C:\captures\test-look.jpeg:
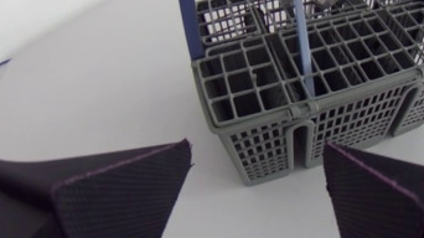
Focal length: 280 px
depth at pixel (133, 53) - 424 millimeters
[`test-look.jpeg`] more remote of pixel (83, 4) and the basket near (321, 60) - pixel (83, 4)
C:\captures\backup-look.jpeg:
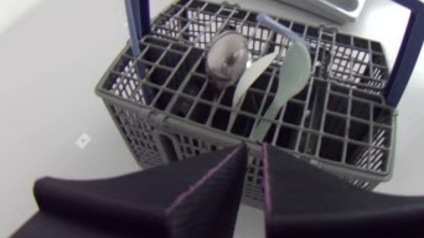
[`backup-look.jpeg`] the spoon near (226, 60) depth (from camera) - 194 millimeters
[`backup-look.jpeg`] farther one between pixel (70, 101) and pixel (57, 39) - pixel (57, 39)
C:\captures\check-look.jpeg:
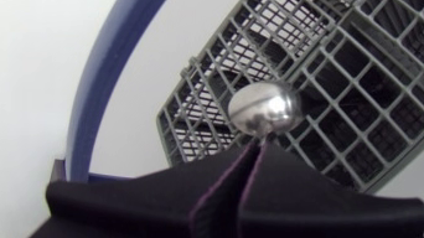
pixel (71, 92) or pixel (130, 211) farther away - pixel (71, 92)
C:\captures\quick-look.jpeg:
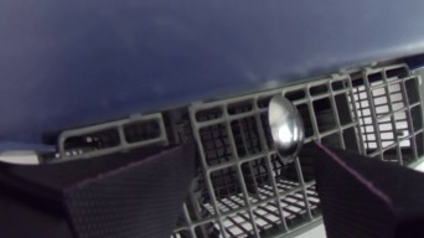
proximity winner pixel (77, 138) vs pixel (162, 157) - pixel (162, 157)
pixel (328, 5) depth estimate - 28 millimeters
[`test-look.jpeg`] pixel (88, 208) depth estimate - 58 millimeters
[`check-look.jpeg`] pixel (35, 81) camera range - 672 millimeters
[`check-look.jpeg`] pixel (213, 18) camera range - 391 millimeters
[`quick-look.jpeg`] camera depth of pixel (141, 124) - 114 millimeters
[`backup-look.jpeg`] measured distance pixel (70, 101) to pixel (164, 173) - 338 millimeters
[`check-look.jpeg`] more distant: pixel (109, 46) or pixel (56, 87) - pixel (56, 87)
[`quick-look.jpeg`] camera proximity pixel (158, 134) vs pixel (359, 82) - pixel (158, 134)
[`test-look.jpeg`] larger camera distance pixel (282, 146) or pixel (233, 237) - pixel (233, 237)
